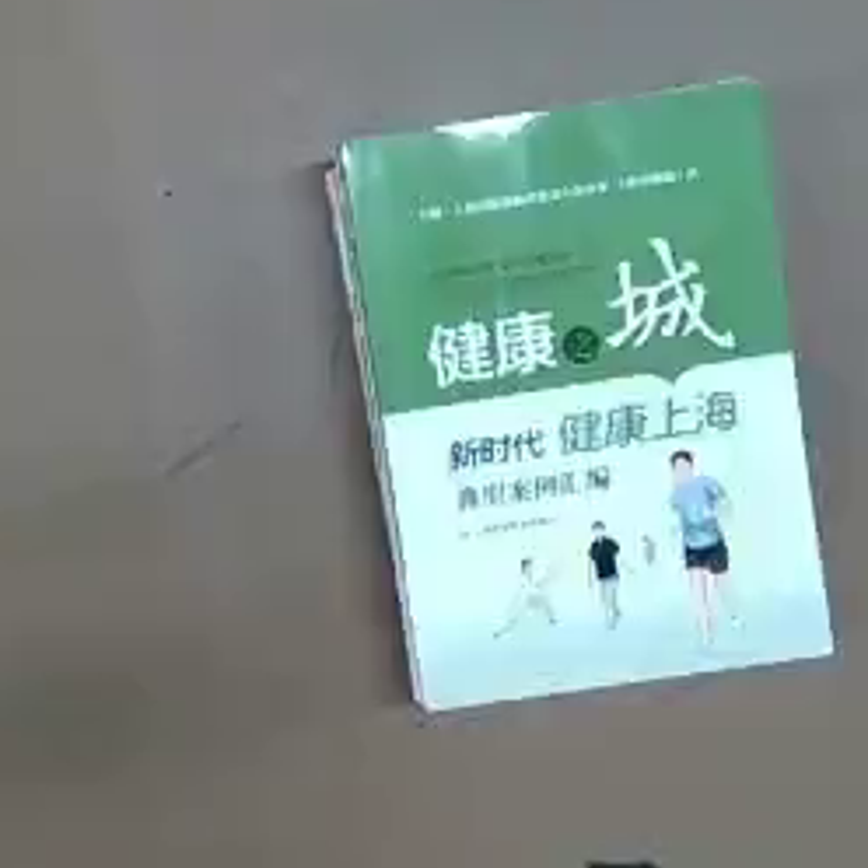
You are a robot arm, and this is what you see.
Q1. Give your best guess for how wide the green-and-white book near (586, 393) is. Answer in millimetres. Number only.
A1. 179

